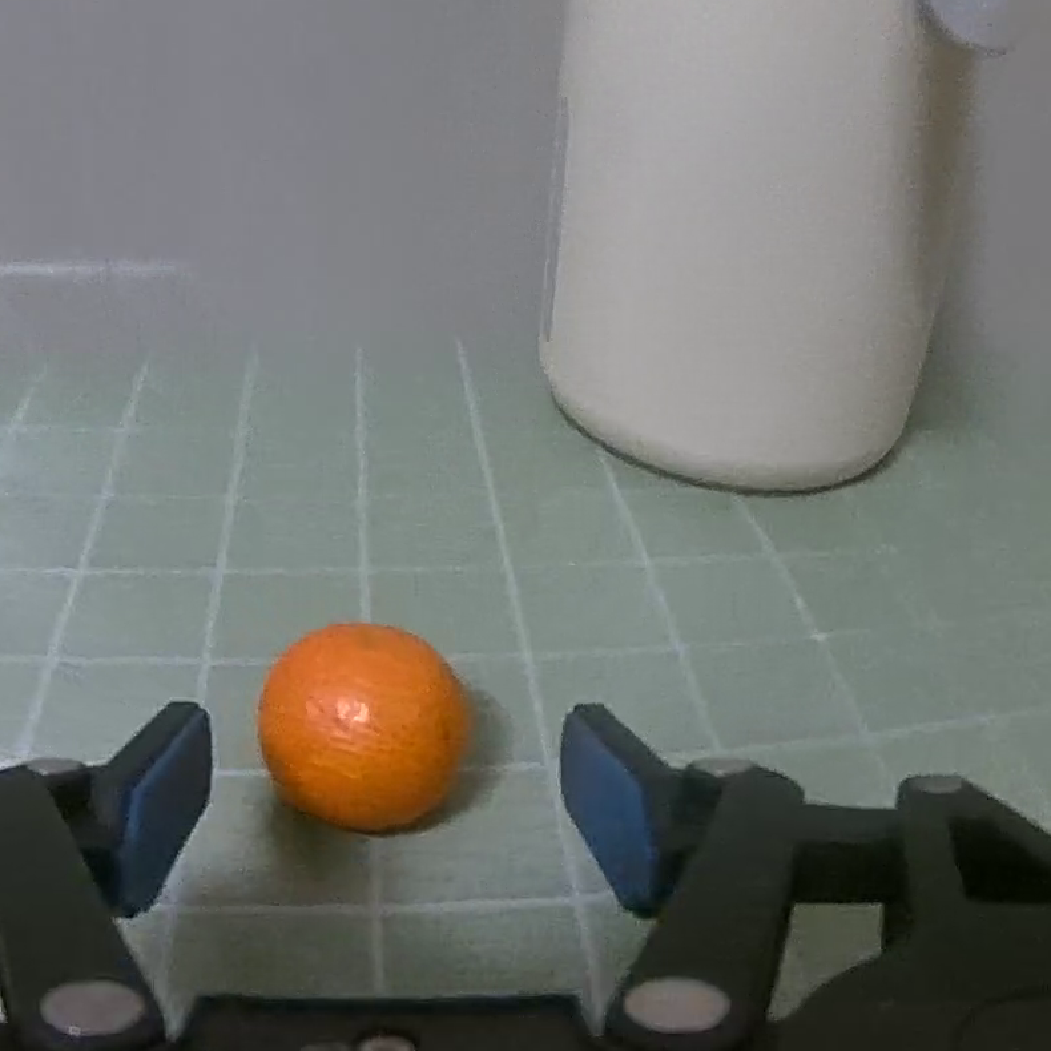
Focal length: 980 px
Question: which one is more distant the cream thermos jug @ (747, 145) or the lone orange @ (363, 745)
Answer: The cream thermos jug.

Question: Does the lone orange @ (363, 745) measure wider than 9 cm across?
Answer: Nope.

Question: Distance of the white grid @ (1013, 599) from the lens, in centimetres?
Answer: 23.1 cm.

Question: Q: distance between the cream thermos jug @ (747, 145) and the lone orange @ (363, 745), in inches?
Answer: 7.0 in.

